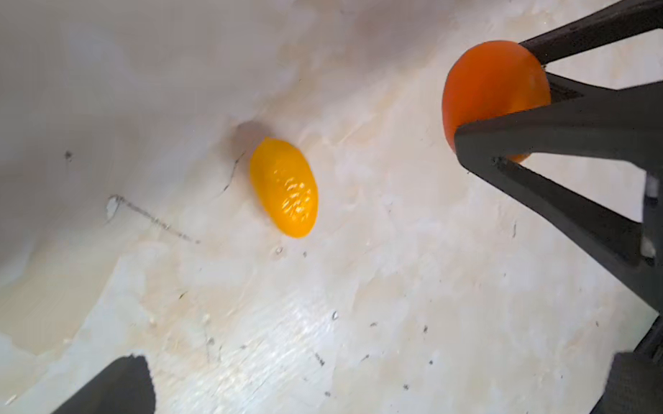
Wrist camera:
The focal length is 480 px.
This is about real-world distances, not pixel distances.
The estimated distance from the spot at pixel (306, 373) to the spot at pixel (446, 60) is 15.8 cm.
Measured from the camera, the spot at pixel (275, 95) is 20.2 cm away.
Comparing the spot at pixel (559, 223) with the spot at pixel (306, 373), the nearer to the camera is the spot at pixel (559, 223).
